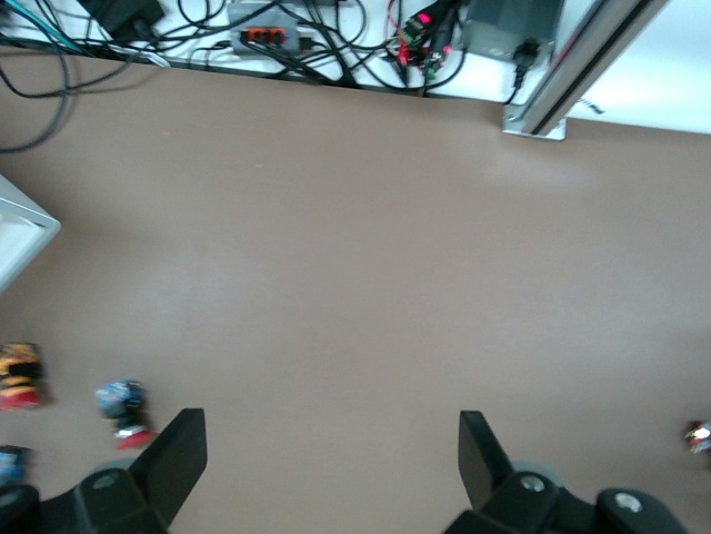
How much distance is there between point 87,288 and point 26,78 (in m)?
0.321

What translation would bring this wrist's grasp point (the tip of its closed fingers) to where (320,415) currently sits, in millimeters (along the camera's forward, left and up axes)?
(362, 37, -113)

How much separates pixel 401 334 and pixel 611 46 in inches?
14.32

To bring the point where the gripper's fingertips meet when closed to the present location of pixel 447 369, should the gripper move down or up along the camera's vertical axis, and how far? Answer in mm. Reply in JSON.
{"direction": "down", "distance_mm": 59}

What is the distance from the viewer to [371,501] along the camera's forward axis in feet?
1.672

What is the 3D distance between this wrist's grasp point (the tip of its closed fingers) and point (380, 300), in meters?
0.386

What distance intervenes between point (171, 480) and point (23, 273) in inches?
22.99

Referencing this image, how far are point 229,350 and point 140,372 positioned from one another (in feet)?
0.376

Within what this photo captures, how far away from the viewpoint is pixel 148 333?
0.545 m

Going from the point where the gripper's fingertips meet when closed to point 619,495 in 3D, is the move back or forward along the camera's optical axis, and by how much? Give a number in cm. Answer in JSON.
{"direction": "back", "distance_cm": 6.7}

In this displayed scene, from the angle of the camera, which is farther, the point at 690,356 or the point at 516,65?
the point at 516,65

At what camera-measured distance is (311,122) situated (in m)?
0.586

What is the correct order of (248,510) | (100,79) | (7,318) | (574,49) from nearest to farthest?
(574,49)
(248,510)
(7,318)
(100,79)

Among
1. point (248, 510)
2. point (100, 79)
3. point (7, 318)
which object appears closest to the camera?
point (248, 510)

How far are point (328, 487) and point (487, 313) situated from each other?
28.8 centimetres

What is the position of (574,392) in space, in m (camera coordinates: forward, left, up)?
(0.528, -0.266, -0.148)

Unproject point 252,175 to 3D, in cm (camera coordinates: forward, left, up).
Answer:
(57.5, 14.2, 12.9)

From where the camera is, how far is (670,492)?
20.02 inches

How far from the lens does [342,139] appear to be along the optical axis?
0.581m

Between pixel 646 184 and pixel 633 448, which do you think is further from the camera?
pixel 646 184

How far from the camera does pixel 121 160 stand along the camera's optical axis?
58.2 centimetres

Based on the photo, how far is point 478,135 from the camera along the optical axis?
58.0 centimetres

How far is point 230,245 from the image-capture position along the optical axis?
56.1 centimetres

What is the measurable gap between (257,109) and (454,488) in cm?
55.0

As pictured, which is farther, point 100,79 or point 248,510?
point 100,79

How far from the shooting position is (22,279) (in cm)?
55.8

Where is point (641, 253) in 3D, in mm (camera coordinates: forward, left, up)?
(554, -366, 24)
